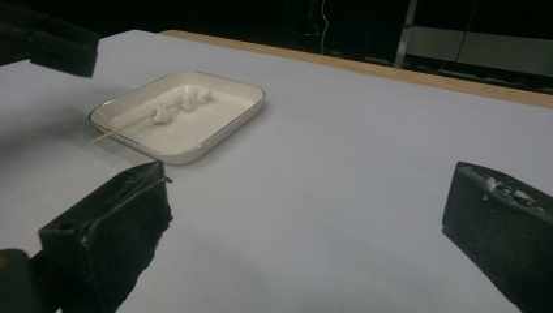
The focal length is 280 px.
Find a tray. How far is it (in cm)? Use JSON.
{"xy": [254, 98], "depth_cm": 33.9}
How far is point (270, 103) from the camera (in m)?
0.346
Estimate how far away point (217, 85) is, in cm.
36.4
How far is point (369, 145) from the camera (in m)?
0.274
